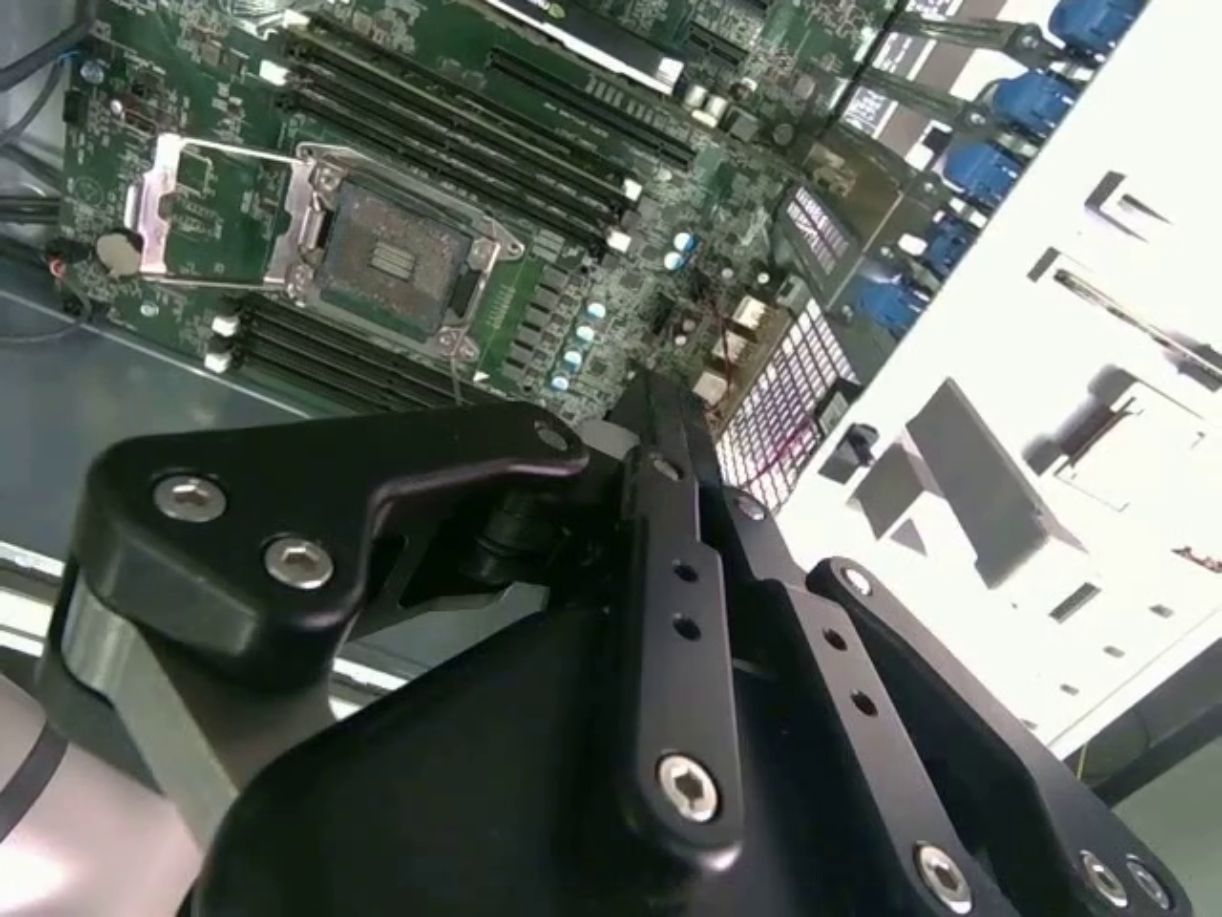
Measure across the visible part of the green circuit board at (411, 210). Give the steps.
Actual size ≈ 31.6 cm
Endpoints: (63, 210), (776, 210)
Apparent size = 776 − 63 = 713 px
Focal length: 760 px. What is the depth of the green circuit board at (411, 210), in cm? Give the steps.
Distance = focal length × actual size / apparent size = 760 × 31.6 / 713 = 33.7 cm
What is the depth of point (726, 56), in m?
0.290
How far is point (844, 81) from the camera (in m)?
0.297
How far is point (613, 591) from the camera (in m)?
0.093
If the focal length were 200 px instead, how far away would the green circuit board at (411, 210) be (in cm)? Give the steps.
Distance = focal length × actual size / apparent size = 200 × 31.6 / 713 = 8.9 cm
